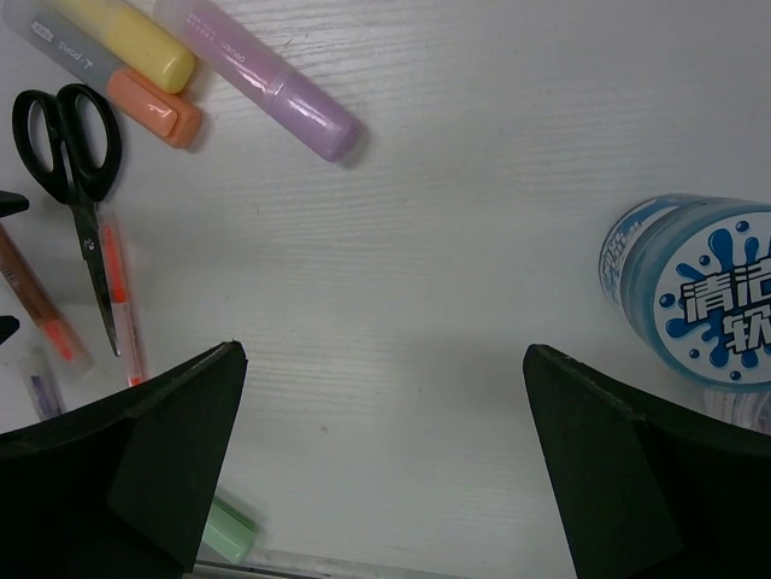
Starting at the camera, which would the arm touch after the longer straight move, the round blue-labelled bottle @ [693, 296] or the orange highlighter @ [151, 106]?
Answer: the orange highlighter
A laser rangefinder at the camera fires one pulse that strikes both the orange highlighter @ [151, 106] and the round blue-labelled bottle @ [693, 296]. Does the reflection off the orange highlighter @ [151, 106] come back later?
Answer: yes
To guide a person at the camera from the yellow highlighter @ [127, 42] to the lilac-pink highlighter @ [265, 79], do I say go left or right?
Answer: right
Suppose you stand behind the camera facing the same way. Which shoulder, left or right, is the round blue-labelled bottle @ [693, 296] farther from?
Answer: left
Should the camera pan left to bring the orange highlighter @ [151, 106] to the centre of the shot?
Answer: yes
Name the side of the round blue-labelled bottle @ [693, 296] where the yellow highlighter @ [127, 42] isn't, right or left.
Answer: right
